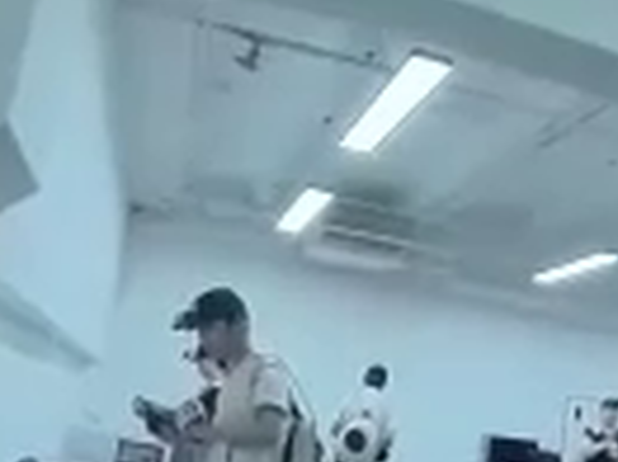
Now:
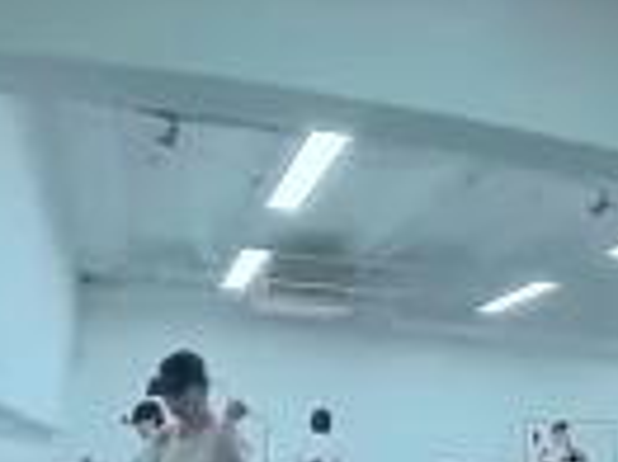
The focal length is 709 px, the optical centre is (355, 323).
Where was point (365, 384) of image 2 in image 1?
[411, 343]
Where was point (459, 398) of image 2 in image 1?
[505, 367]
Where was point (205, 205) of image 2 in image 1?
[270, 140]
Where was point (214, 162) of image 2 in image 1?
[286, 95]
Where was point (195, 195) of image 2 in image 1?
[261, 130]
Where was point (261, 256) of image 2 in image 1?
[323, 199]
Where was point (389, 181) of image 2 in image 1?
[460, 134]
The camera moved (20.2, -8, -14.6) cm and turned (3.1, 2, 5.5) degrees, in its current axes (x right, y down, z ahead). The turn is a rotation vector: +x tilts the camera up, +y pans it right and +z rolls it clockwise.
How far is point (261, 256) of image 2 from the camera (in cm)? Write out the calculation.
In image 1: (323, 199)
Lens distortion: small
Without the rotation = (323, 199) rotated by (-3.1, -2, -5.5) degrees = (289, 243)
Parallax in x = 289 - 261 = 28 px
Pixels from centre = 289 - 355 = -66 px
Depth = (focal length · move right - pixels from centre · move ahead) / parallax = (709 · 20.2 - (-66) · (-14.6)) / 28 = (14321.8 - 963.6) / 28 = 13358.2 / 28 = 477.1 cm
